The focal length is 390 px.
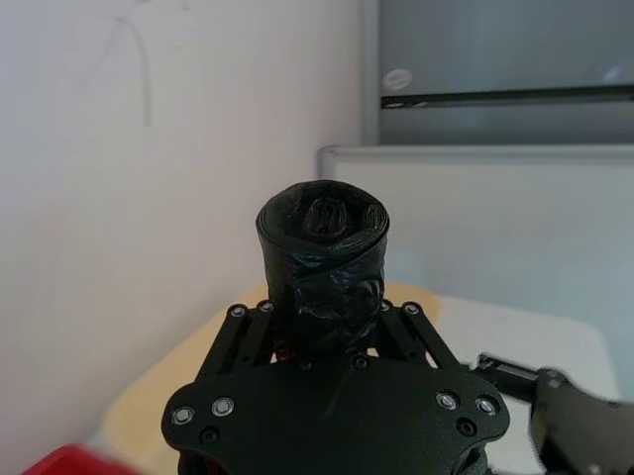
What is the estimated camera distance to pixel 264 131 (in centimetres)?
62.8

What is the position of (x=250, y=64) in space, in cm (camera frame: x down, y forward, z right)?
(-26.2, 57.5, -10.0)

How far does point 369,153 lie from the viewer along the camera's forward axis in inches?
29.36

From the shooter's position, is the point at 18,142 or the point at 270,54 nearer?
the point at 18,142

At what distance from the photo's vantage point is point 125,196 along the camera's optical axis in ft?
1.368

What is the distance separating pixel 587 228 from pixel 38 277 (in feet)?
2.477

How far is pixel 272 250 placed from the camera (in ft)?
0.403

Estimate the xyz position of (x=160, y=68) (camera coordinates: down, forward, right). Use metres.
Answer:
(-0.196, 0.439, -0.177)

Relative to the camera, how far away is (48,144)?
342 millimetres

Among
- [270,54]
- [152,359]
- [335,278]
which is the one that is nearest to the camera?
[335,278]

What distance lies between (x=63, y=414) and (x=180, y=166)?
29.3cm

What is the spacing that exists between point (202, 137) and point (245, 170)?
3.88 inches

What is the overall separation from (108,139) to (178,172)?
0.322 feet

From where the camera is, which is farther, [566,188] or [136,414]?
[566,188]

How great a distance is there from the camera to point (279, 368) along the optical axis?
114 millimetres

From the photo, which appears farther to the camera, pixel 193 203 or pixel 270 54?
pixel 270 54

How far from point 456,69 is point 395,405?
0.933m

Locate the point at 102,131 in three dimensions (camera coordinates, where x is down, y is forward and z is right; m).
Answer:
(-0.110, 0.385, -0.214)

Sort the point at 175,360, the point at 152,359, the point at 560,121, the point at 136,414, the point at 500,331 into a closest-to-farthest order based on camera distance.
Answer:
the point at 136,414 < the point at 175,360 < the point at 152,359 < the point at 500,331 < the point at 560,121

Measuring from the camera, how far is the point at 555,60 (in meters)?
0.797

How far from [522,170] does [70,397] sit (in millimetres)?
703

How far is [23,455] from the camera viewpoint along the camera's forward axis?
1.155 feet

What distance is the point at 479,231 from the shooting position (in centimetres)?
71.8
